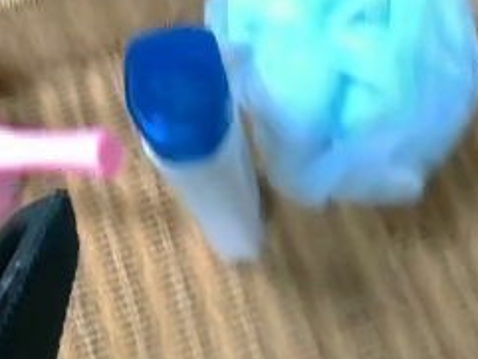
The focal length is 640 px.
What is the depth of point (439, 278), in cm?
34.7
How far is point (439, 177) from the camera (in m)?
0.364
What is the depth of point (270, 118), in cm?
27.4
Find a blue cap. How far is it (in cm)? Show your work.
Location: (173, 70)
Endpoints: (164, 28), (190, 159)
Size in pixels = √((190 − 164)² + (159 − 28)²) = 134 px
Real size ≈ 4.2 cm
Depth = focal length × real size ÷ size in pixels = 640 × 4.2 ÷ 134 = 20.1 cm
